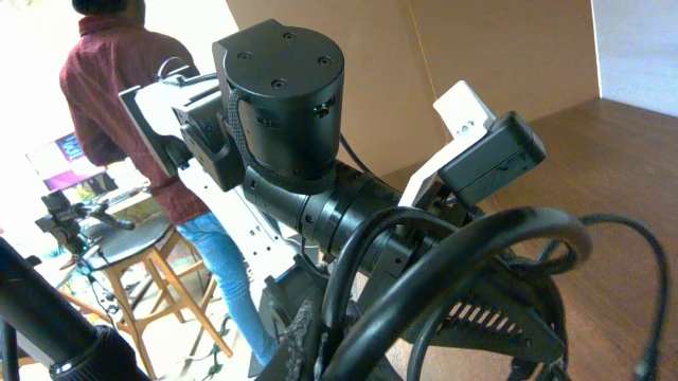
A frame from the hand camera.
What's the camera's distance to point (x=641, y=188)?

0.569 m

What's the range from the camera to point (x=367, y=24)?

0.837 m

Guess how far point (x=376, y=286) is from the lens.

0.172 m

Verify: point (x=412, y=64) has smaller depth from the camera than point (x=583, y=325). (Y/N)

N

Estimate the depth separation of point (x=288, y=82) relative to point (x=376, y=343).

0.089 m

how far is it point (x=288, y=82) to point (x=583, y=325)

0.467 m

